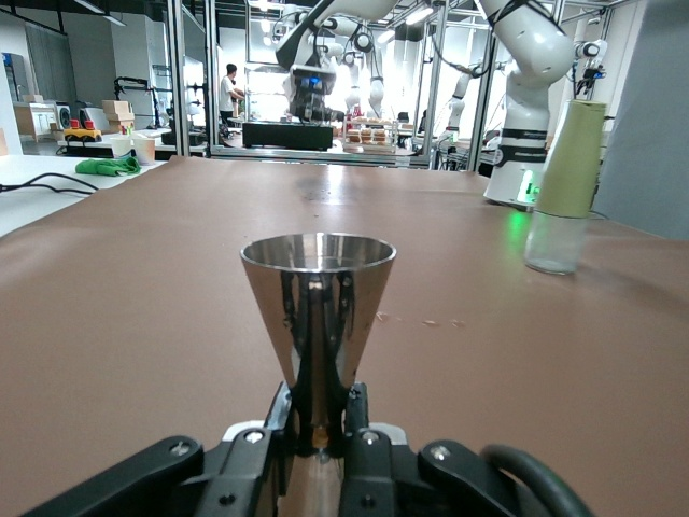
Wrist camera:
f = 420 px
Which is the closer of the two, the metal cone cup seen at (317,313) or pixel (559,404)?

The metal cone cup seen at (317,313), I think.

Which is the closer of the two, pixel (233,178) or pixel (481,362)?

Pixel (481,362), I think.

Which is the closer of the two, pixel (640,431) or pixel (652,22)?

Pixel (640,431), I think.

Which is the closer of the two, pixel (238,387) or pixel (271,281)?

Pixel (271,281), I think.

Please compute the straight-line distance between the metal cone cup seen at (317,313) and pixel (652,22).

It's about 2099 millimeters.

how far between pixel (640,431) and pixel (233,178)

I'd say 1124 millimeters.

